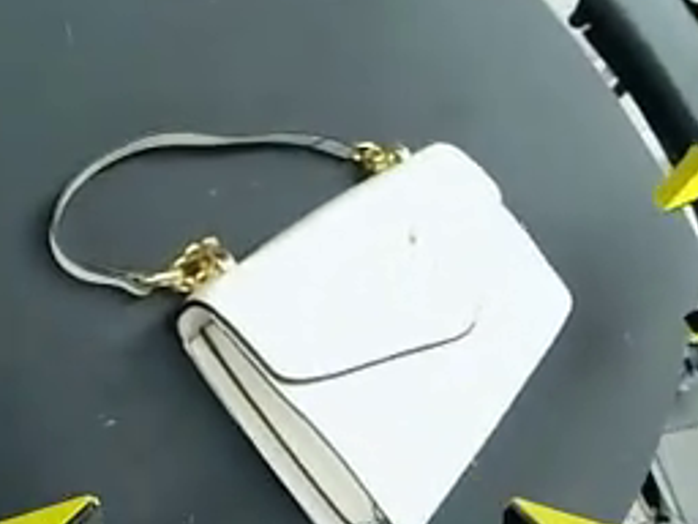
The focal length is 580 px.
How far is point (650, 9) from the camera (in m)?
1.011
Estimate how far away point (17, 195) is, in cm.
25.0
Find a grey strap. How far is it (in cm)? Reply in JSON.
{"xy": [134, 282], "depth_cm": 26.7}
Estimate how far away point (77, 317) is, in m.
0.249
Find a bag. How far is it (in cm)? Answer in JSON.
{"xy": [372, 342], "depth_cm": 25.5}
